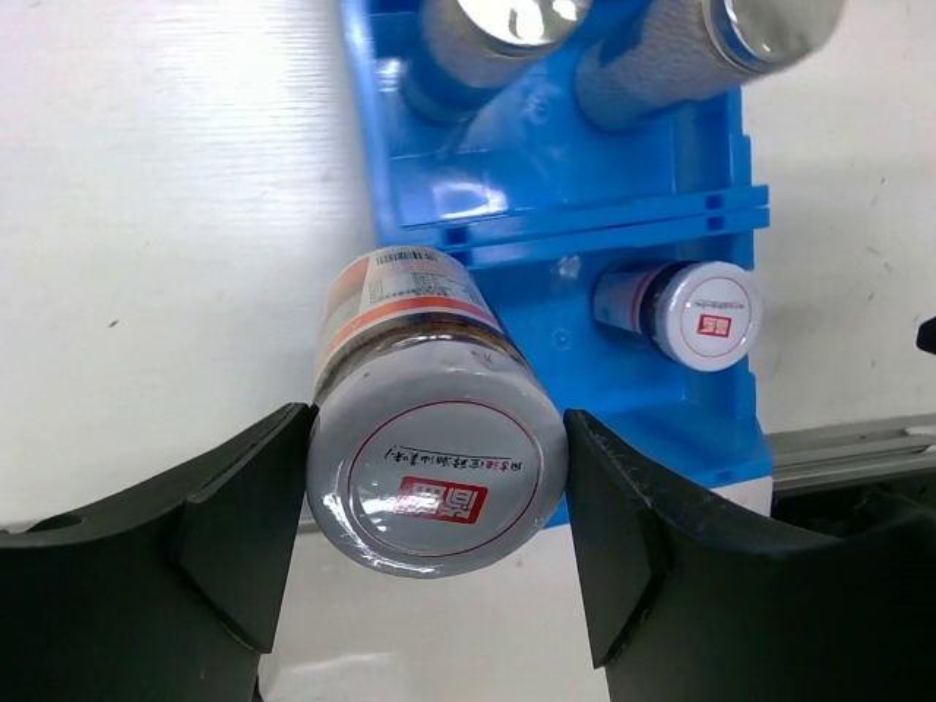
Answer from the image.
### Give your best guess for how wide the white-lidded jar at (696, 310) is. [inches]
2.2 in

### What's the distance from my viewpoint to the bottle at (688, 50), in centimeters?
25.0 cm

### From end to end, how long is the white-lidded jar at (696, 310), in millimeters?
101 mm

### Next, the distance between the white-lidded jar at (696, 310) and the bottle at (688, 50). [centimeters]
12.9 cm

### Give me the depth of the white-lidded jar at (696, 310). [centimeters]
31.1 cm

